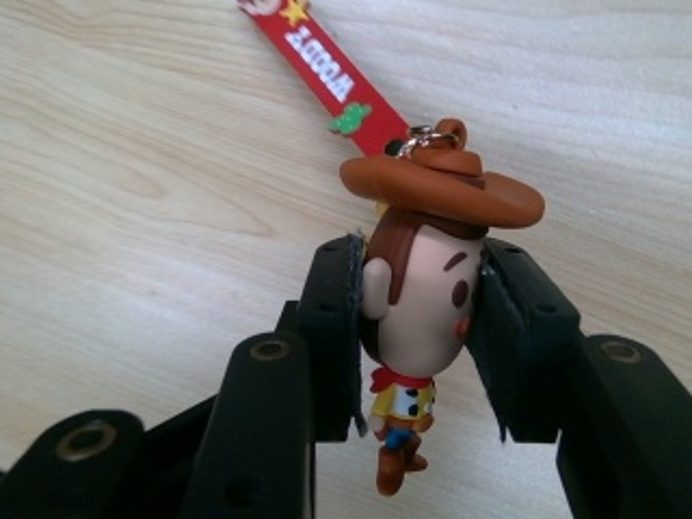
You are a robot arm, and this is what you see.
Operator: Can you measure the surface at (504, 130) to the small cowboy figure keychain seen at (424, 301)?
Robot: Approx. 107 mm
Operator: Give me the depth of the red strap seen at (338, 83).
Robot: Approx. 167 mm
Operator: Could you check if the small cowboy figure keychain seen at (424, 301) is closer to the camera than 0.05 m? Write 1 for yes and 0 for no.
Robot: 0
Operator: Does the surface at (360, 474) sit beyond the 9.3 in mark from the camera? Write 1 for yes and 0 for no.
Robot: 0
